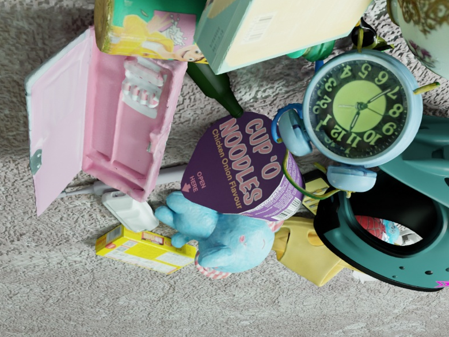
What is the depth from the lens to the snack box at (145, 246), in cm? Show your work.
Edges: (99, 236), (193, 262)
True span across the line of sight ≈ 15.9 cm
Span in the image = sqrt((193 - 99)^2 + (262 - 236)^2) = 98 px
Focal length ≈ 530 px
Distance = focal length * true span / span in the image = 530 * 15.9 / 98 = 86.0 cm
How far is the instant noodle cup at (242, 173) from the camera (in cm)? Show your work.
Edges: (180, 180), (303, 180)
True span across the line of sight ≈ 15.0 cm
Span in the image = 303 - 180 = 123 px
Distance = focal length * true span / span in the image = 530 * 15.0 / 123 = 64.6 cm
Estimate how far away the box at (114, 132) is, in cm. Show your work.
Edges: (185, 63), (37, 214)
True span across the line of sight ≈ 21.4 cm
Span in the image = sqrt((185 - 37)^2 + (214 - 63)^2) = 211 px
Distance = focal length * true span / span in the image = 530 * 21.4 / 211 = 53.8 cm
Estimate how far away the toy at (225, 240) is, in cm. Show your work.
Edges: (154, 211), (272, 247)
True span across the line of sight ≈ 17.8 cm
Span in the image = sqrt((272 - 154)^2 + (247 - 211)^2) = 123 px
Distance = focal length * true span / span in the image = 530 * 17.8 / 123 = 76.7 cm
